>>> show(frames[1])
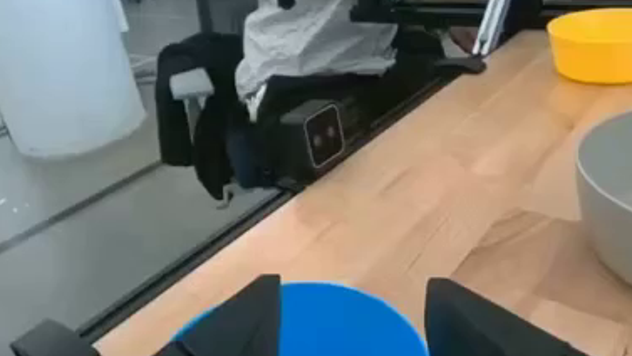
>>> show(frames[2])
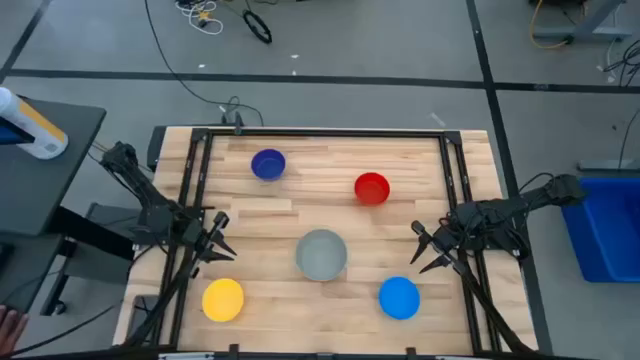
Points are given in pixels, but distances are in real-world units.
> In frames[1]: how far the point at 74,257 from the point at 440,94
approx. 156.7 cm
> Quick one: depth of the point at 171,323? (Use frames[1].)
approx. 31.9 cm
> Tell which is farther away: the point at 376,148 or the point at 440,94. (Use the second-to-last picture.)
the point at 440,94
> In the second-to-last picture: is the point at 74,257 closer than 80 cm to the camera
no
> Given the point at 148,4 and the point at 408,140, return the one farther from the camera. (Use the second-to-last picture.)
the point at 148,4
